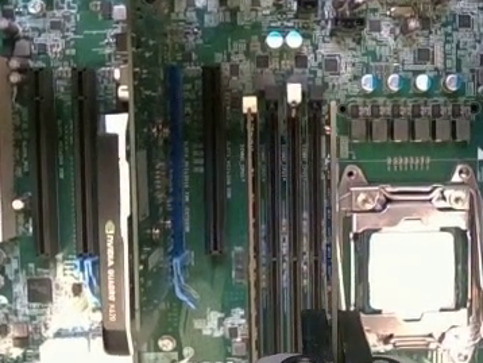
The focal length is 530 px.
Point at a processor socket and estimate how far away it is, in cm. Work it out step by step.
Position in the image: (416, 289)
Edge pixels: (409, 185), (418, 349)
Size in pixels = √((418 − 409)² + (349 − 185)²) = 164 px
True size ≈ 8.3 cm
Distance = focal length × true size ÷ size in pixels = 530 × 8.3 ÷ 164 = 26.8 cm
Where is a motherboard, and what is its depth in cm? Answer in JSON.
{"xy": [176, 170], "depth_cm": 25.4}
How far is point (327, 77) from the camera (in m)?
0.261
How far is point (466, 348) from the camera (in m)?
0.267
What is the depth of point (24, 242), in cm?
25.8
